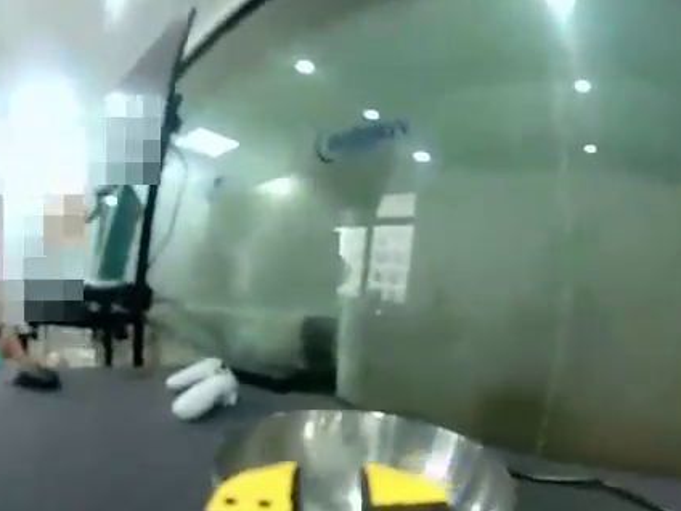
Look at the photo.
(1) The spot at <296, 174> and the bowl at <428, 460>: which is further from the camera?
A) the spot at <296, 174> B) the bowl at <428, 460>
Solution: A)
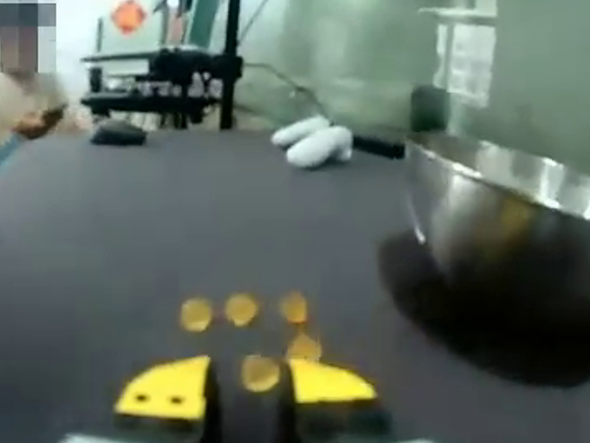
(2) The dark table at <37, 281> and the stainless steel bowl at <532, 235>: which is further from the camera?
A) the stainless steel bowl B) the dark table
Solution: B)
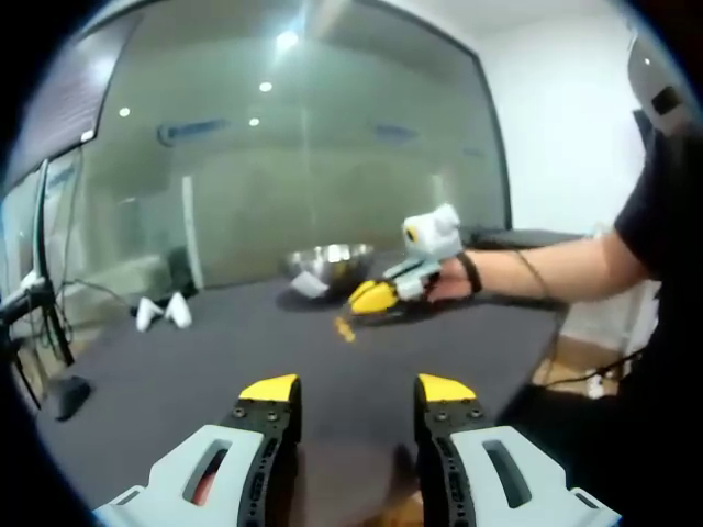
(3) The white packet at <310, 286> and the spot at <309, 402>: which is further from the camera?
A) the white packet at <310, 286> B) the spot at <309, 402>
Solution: A)
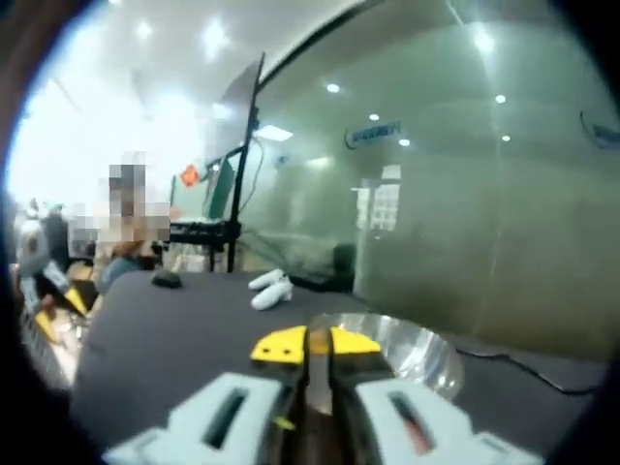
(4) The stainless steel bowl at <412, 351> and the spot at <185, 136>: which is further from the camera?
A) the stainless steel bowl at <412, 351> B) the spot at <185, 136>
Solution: B)
